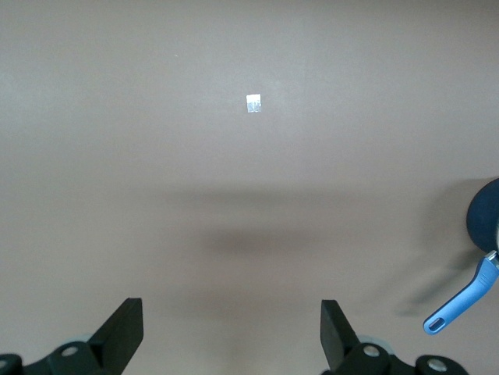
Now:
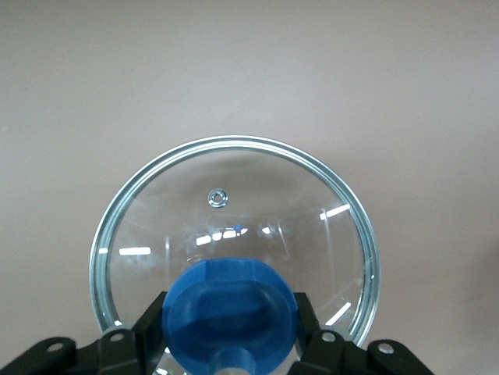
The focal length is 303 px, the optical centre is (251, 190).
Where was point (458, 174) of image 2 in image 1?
[434, 135]
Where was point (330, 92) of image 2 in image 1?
[367, 69]
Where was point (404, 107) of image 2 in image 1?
[409, 87]
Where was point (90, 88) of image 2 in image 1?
[230, 39]
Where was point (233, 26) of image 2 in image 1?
[320, 19]
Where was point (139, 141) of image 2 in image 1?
[251, 76]
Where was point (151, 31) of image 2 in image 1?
[273, 13]
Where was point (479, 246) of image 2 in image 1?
[439, 184]
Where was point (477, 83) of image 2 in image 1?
[456, 82]
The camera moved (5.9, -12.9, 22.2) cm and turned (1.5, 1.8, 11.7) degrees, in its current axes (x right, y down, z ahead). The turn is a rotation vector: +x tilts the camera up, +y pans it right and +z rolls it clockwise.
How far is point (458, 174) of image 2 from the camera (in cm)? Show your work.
Same point in image 1: (434, 135)
Lens distortion: small
With the camera's turn undone = (434, 135) rotated by (-1.5, -1.8, -11.7) degrees = (407, 110)
Disparity in y = 110 − 174 = -64 px
Pixels from centre = 110 − 190 = -80 px
Depth = (focal length × move down − pixels from centre × move ahead) / disparity = (303 × (-12.9) − (-80) × 22.2) / (-64) = (-3908.7 − (-1776)) / (-64) = -2132.7 / (-64) = 33.3 cm
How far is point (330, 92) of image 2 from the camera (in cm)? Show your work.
Same point in image 1: (367, 69)
Lens distortion: small
With the camera's turn undone = (367, 69) rotated by (-1.5, -1.8, -11.7) degrees = (330, 60)
Disparity in y = 60 − 92 = -32 px
Pixels from centre = 60 − 190 = -130 px
Depth = (focal length × move down − pixels from centre × move ahead) / disparity = (303 × (-12.9) − (-130) × 22.2) / (-32) = (-3908.7 − (-2886)) / (-32) = -1022.7 / (-32) = 32.0 cm
